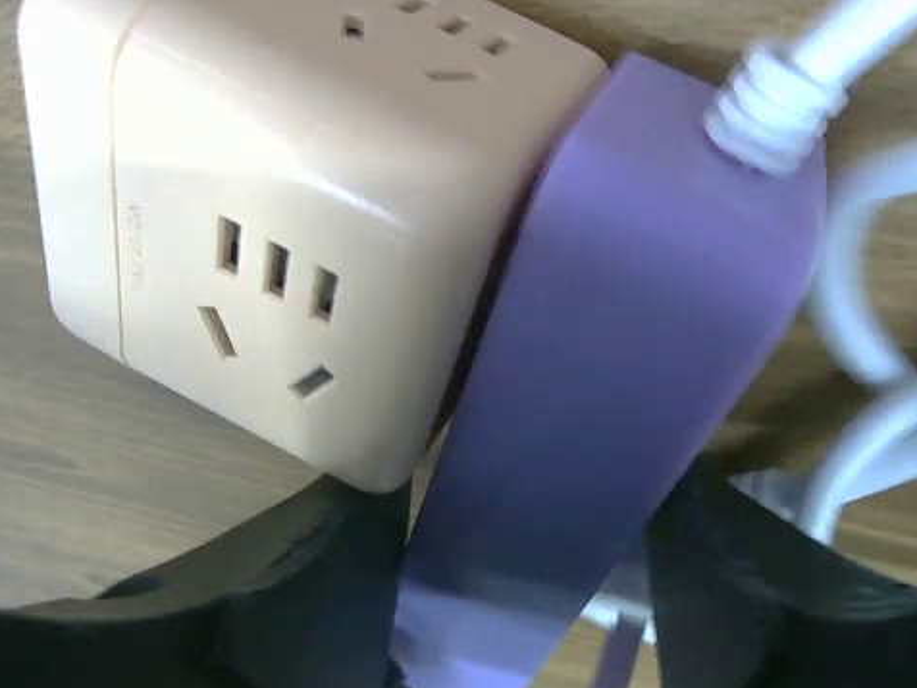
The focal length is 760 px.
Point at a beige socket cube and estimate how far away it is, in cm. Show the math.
Location: (293, 133)
Edges: (20, 49), (487, 275)
Span in the image = √((487 − 20)² + (275 − 49)²) = 519 px
Physical span ≈ 6.0 cm
Distance from the camera = focal length × physical span ÷ span in the image = 760 × 6.0 ÷ 519 = 8.8 cm
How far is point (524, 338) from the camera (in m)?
0.093
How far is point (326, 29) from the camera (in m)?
0.091
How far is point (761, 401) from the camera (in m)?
0.150
